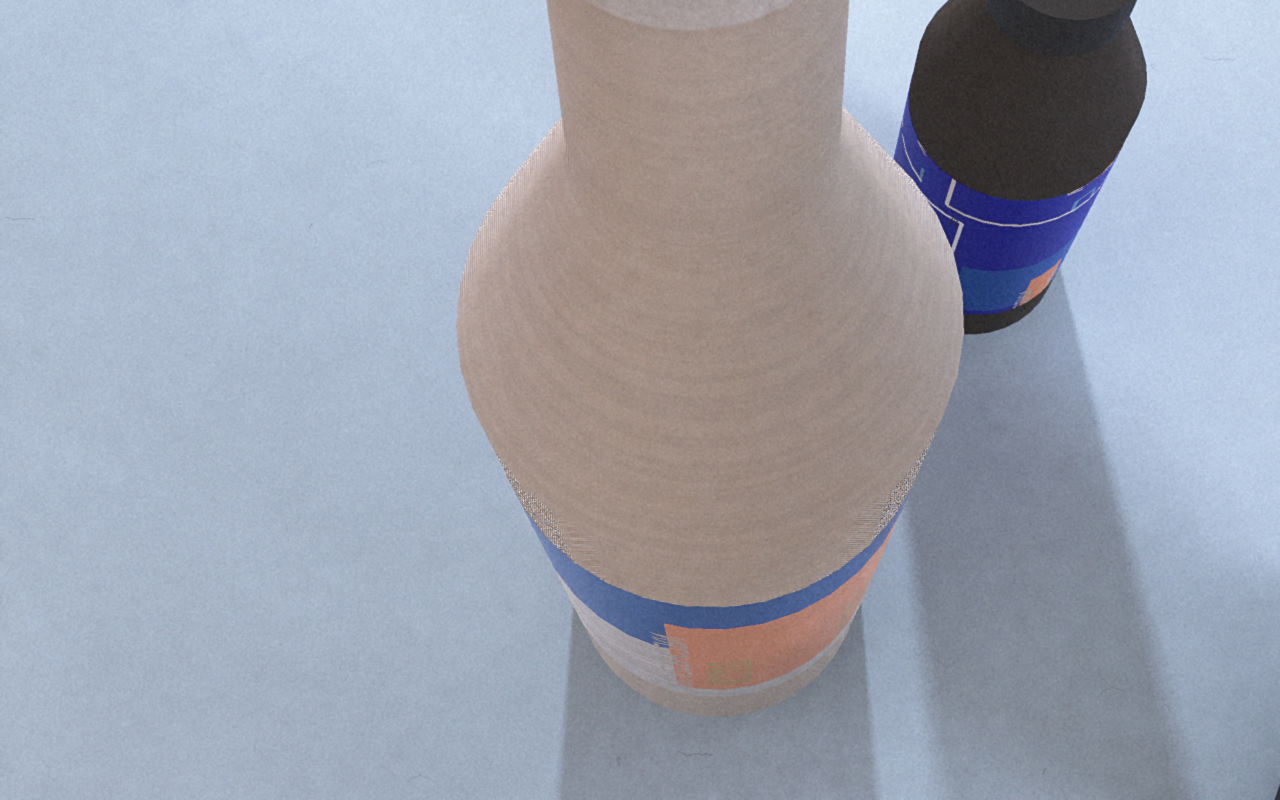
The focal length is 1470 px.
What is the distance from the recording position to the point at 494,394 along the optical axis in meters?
0.209

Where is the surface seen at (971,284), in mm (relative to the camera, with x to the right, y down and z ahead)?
(86, -30, 382)

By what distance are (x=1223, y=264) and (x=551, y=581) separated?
0.687 feet

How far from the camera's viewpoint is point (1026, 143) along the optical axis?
1.042ft

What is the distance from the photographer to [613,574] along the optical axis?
235 millimetres

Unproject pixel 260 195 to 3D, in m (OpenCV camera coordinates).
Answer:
(-0.114, -0.061, 0.442)

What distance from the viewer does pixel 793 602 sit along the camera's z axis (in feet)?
0.825

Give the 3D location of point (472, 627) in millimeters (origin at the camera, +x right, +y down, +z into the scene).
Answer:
(-45, 61, 396)

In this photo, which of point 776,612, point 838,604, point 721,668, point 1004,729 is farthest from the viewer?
point 1004,729

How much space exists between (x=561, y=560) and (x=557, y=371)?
75 mm

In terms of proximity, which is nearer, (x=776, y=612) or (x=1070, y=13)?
(x=776, y=612)

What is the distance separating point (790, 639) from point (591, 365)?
12.0 centimetres

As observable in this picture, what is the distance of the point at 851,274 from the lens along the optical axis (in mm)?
180

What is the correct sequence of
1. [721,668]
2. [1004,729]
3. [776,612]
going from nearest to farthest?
[776,612], [721,668], [1004,729]

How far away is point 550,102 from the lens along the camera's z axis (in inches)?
17.57

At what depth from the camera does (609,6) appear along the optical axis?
0.123 m

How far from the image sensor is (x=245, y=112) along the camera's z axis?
1.480ft

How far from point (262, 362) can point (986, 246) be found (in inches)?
8.08

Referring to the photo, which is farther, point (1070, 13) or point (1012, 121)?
point (1012, 121)

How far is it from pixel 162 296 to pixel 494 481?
0.379ft

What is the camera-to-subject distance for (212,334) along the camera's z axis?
0.428 meters

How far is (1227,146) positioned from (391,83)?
0.249 metres
